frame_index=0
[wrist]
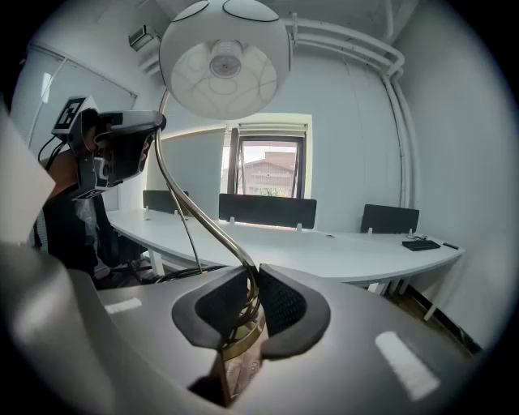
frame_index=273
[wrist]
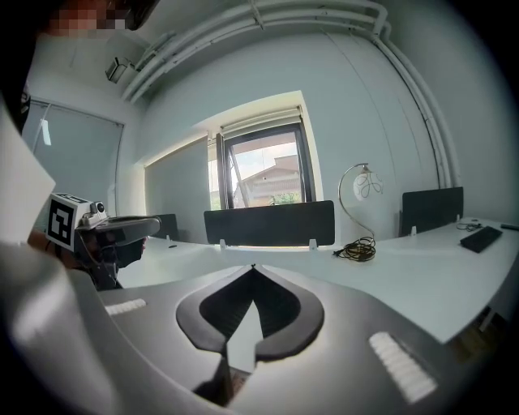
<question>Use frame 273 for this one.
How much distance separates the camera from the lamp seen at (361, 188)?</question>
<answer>About 0.413m.</answer>
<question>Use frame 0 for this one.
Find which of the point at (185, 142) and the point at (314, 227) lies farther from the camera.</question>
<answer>The point at (185, 142).</answer>
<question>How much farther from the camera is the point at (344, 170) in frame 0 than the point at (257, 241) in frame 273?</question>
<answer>0.219m.</answer>
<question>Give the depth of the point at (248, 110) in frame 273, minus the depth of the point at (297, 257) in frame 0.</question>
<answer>0.292m.</answer>
